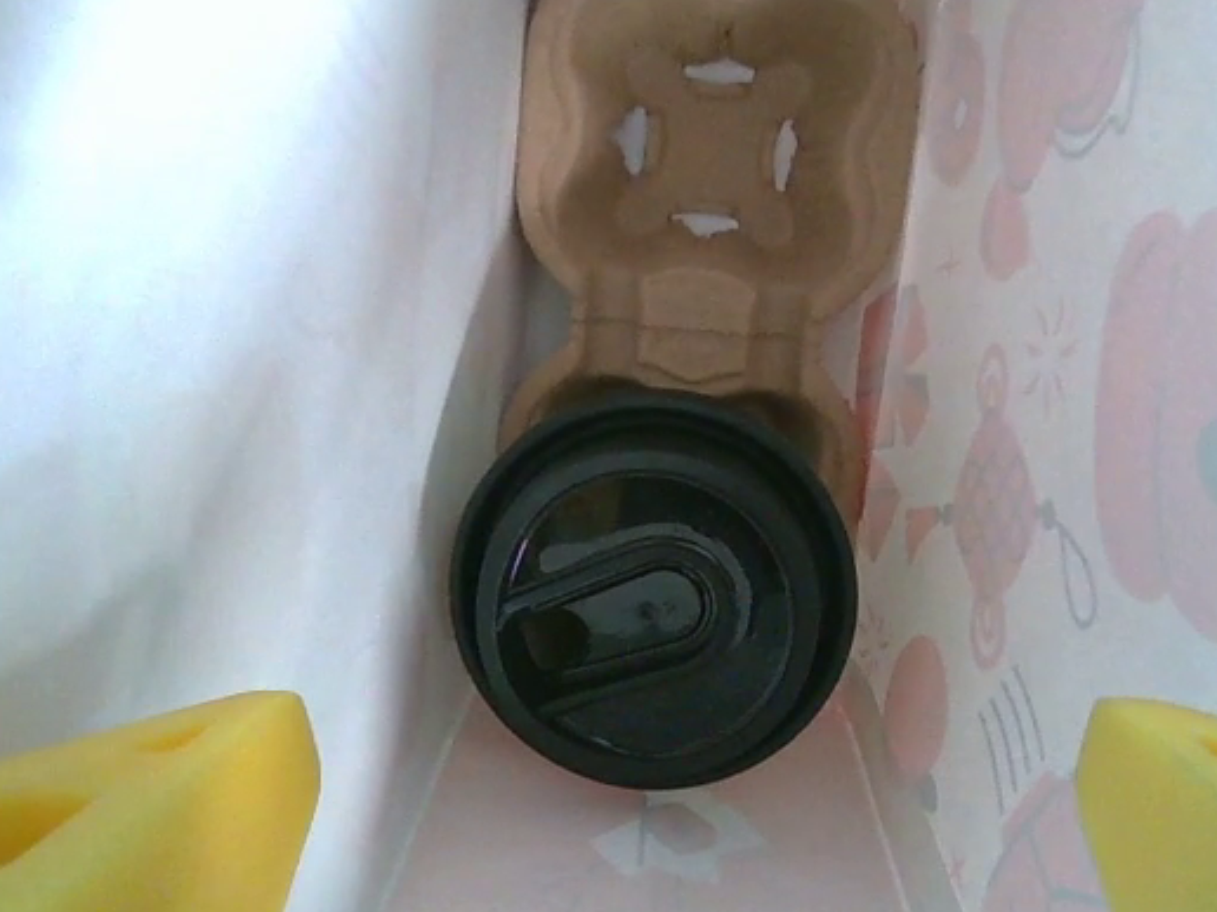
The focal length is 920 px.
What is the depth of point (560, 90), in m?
0.249
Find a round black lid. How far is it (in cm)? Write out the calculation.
Position in the image: (652, 562)
Opposite edges: (474, 680), (830, 502)
Span in pixels = √((830 − 474)² + (680 − 502)²) = 398 px
True span ≈ 8.3 cm
Distance from the camera = focal length × true span / span in pixels = 920 × 8.3 / 398 = 19.2 cm
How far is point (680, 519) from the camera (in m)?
0.189
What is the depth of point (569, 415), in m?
0.191
